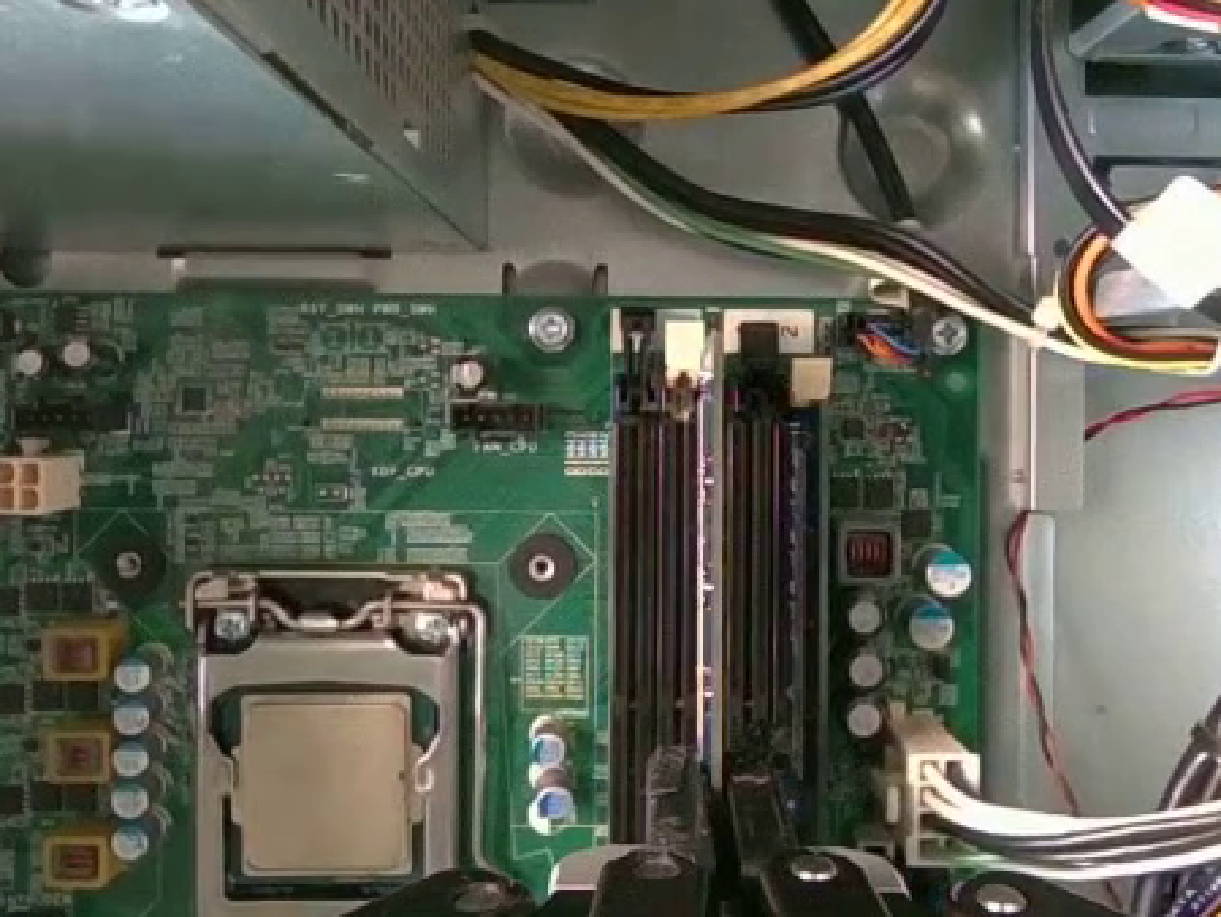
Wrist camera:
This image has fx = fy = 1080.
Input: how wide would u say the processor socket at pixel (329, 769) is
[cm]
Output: About 3.2 cm, judging by the image.
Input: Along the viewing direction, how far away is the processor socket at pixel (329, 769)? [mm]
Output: 190 mm from the camera.
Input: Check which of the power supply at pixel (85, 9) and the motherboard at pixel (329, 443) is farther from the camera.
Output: Farther: the motherboard
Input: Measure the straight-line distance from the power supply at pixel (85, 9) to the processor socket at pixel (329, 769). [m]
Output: My estimate is 0.154 m.
